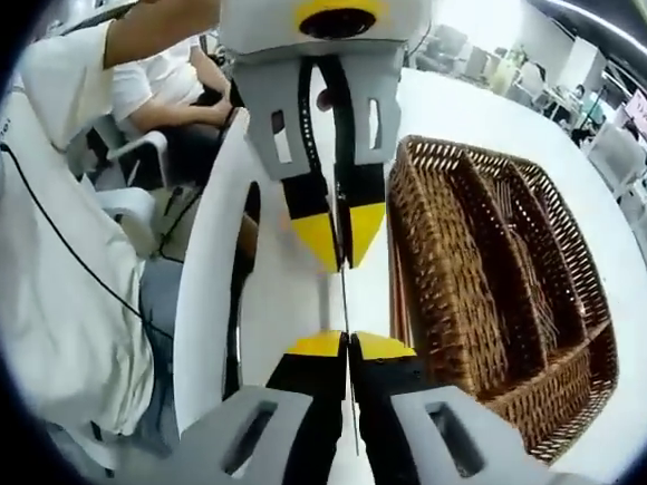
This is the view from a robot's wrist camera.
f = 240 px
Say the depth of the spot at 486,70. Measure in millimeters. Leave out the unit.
2037
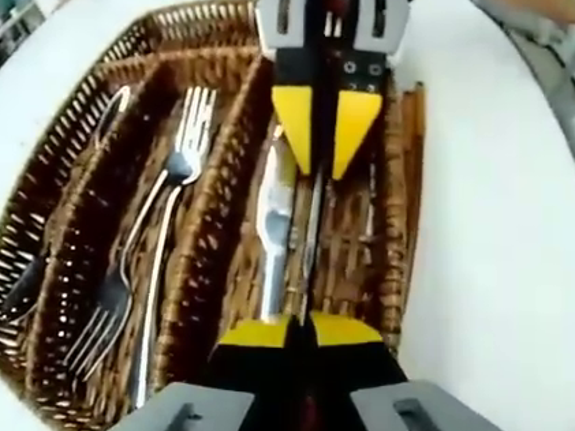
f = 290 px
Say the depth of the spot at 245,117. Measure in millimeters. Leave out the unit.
157
